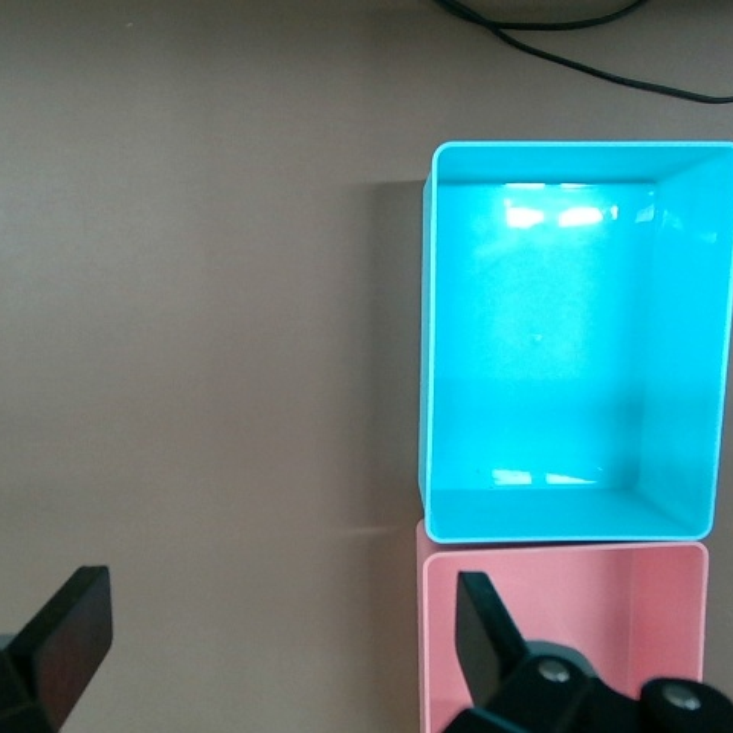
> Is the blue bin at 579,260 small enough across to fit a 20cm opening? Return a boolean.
False
